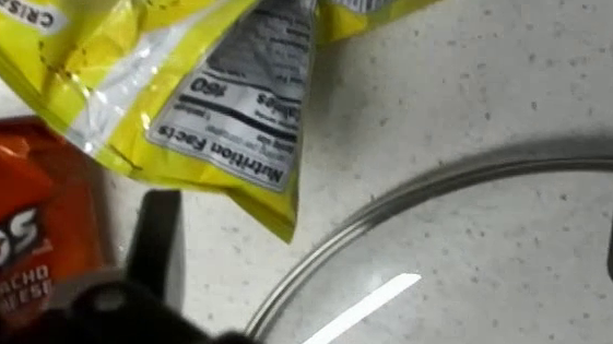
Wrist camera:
Between the yellow snack bag located at (198, 4) and the spot at (26, 305), the lens is nearest to the yellow snack bag located at (198, 4).
From the viewpoint of this photo, the spot at (213, 264) is 31.5cm away.
The distance separating the spot at (444, 79) and the yellow snack bag located at (198, 4) is roughly 10.6cm.
The spot at (592, 9) appears at a camera distance of 28.3cm.
The camera is separated from the spot at (444, 79) by 29.1cm.
The range from the camera to the spot at (71, 6) is 21.3cm.
